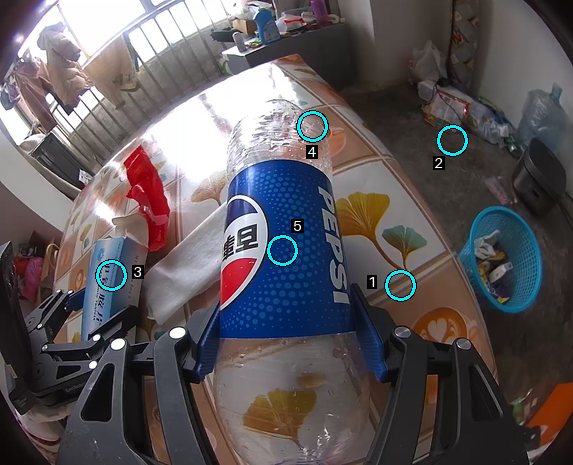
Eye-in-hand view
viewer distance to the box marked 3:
141 millimeters
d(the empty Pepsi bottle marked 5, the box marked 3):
167 millimeters
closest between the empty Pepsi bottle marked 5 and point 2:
the empty Pepsi bottle marked 5
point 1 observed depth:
124 millimeters
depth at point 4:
123 millimeters
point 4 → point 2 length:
945 millimeters
